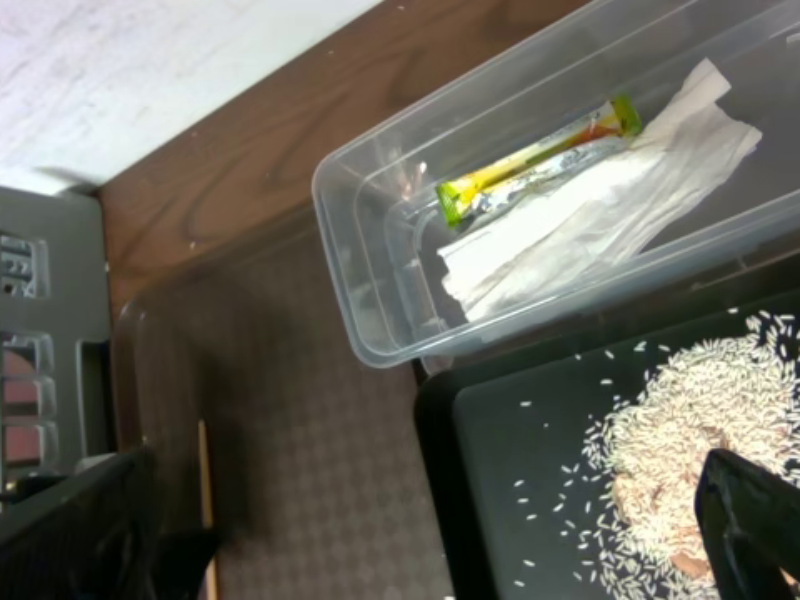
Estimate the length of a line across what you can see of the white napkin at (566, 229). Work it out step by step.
Real size ≈ 19.3 cm
Opposite edges: (462, 305), (726, 116)
Size in pixels = √((726 - 462)² + (305 - 116)²) = 325 px
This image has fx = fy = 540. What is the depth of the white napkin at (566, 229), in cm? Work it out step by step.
Depth = focal length · real size / size in pixels = 540 · 19.3 / 325 = 32.1 cm
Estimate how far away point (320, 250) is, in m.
0.435
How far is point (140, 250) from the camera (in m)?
0.534
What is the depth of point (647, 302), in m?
0.325
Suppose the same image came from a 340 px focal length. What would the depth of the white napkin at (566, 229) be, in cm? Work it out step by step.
Depth = focal length · real size / size in pixels = 340 · 19.3 / 325 = 20.2 cm
